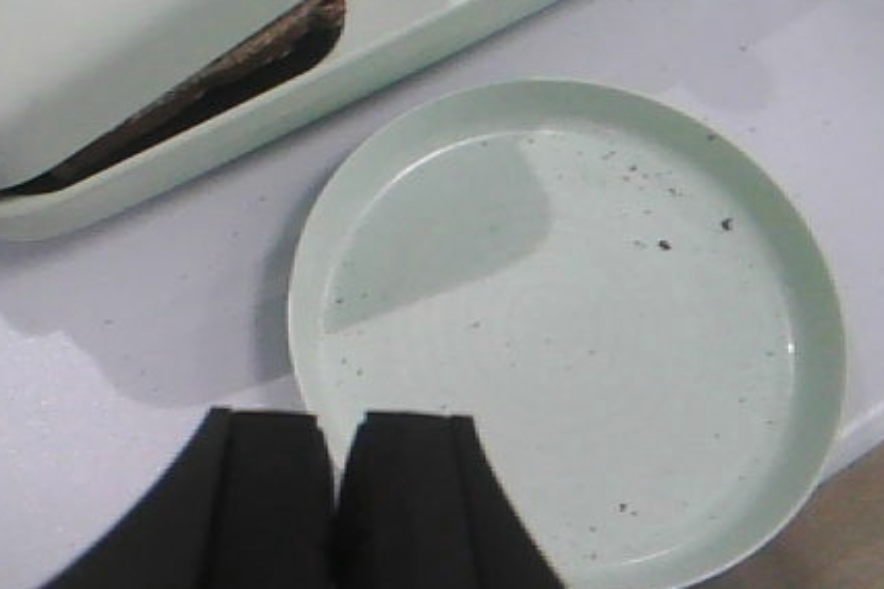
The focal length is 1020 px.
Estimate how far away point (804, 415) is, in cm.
33.9
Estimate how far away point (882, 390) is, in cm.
35.3
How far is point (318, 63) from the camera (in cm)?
34.2
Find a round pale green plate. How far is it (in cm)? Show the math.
Location: (550, 260)
Edge pixels: (328, 185), (822, 462)
Span in pixels = sqrt((822 - 328)^2 + (462 - 185)^2) = 566 px
True span ≈ 18.5 cm
Distance from the camera = focal length * true span / span in pixels = 1020 * 18.5 / 566 = 33.3 cm
